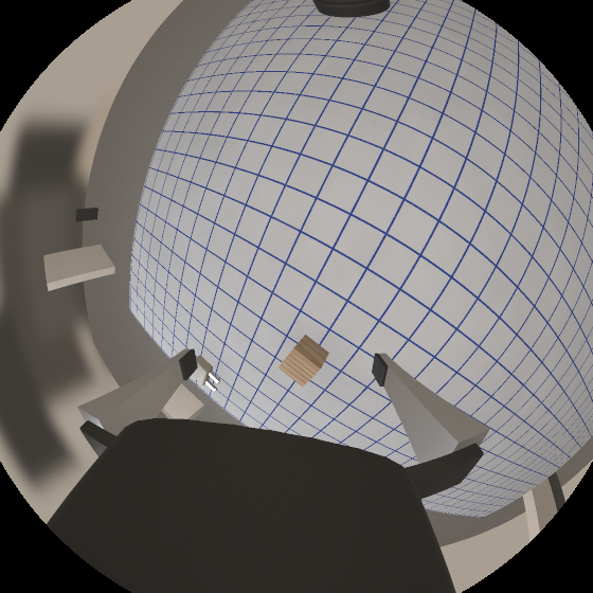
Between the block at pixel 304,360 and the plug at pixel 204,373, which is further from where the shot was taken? The plug, by depth.
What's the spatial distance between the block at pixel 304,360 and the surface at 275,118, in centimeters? I get 21.6 cm.
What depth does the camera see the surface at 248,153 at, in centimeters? Somewhere near 16.3 cm.
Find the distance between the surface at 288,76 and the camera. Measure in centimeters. Depth: 12.5 cm.
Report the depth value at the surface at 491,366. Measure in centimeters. Depth: 12.3 cm.
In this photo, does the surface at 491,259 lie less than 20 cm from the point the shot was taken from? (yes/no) Yes.
